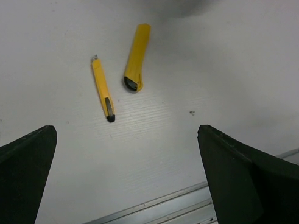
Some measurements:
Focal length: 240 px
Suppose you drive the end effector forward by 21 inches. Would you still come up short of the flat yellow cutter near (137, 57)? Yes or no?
no
